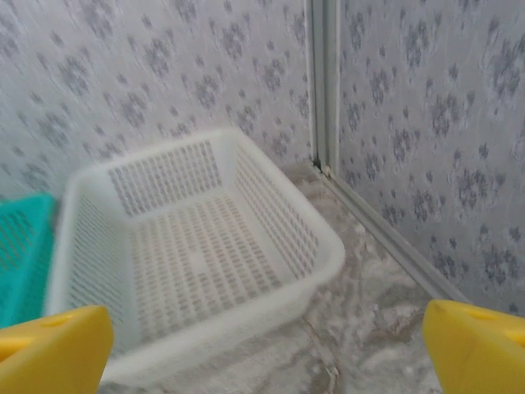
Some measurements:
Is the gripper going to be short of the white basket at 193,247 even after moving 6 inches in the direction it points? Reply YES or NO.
YES

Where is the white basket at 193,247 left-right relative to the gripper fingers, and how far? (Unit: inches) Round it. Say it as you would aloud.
Left four inches

